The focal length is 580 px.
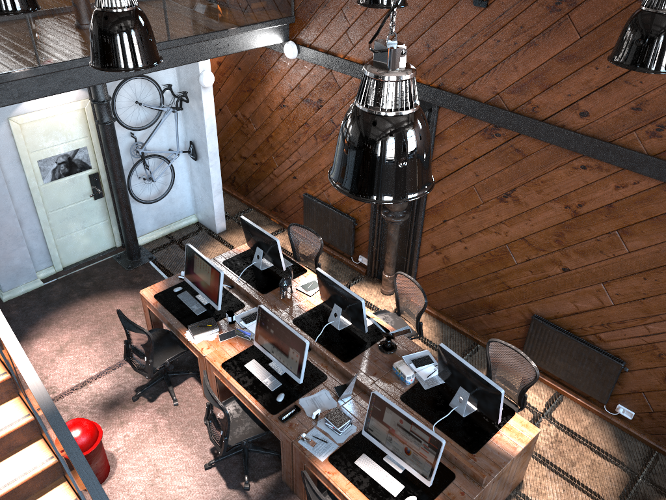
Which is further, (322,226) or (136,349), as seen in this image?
(322,226)

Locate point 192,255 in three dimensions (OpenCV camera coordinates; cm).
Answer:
(-155, 6, 636)

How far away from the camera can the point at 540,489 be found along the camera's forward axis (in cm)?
547

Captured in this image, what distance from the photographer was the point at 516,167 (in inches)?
229

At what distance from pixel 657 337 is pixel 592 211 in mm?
1341

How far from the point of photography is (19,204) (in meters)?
7.29

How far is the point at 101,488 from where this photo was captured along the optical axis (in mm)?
3477

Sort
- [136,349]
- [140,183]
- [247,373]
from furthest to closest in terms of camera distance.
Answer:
[140,183], [136,349], [247,373]

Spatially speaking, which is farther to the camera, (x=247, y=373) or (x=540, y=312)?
(x=540, y=312)

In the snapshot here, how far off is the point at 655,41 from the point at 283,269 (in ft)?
14.6

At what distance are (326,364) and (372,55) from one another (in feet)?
11.5

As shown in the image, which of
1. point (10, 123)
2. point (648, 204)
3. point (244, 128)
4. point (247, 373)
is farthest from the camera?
point (244, 128)

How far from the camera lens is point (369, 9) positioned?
6339 millimetres

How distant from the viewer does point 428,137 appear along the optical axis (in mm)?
2287

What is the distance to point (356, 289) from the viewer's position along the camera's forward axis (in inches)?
311

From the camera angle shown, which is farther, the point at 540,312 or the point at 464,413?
the point at 540,312

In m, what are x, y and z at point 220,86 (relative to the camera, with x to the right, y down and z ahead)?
(-1.76, -2.54, 8.99)

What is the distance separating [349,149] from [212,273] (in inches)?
163

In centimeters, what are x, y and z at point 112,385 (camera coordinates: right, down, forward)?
(-244, 150, 637)

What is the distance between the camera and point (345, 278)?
8.08 metres

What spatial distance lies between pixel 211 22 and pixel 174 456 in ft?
15.2

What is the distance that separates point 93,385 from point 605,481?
5.38 m

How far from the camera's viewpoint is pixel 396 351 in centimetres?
590
